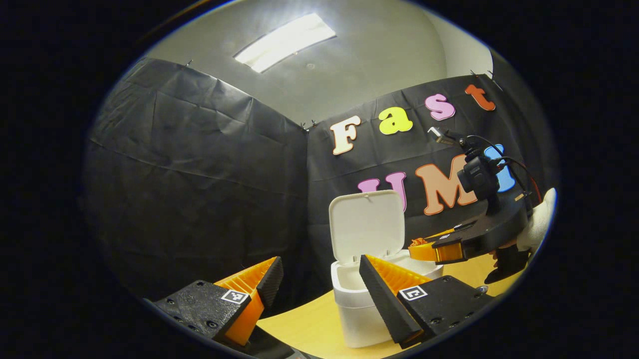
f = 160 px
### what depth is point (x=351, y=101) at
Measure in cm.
~197.8 cm

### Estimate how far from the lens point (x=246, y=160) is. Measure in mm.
~742 mm

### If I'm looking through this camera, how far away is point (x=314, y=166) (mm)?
~1227 mm

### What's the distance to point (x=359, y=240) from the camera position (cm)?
~36.0 cm

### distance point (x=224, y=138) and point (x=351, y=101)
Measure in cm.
~194.6 cm

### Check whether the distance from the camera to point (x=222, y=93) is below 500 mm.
No

